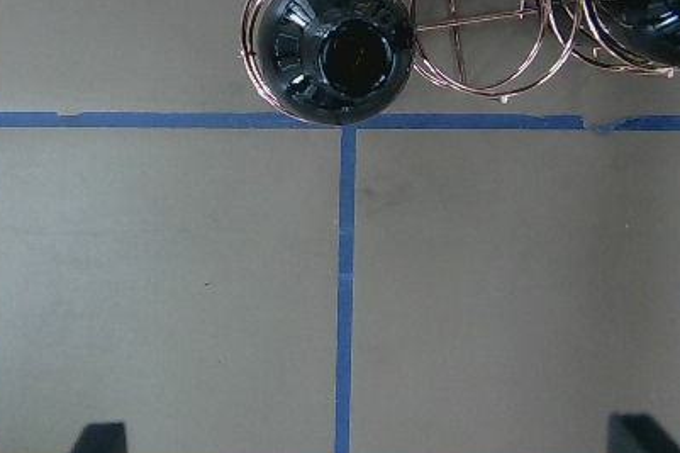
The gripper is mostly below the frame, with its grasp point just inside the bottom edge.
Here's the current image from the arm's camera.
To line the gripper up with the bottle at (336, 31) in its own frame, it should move 0.002 meters to the left and 0.087 meters up.
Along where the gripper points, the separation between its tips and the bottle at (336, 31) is 0.100 meters.
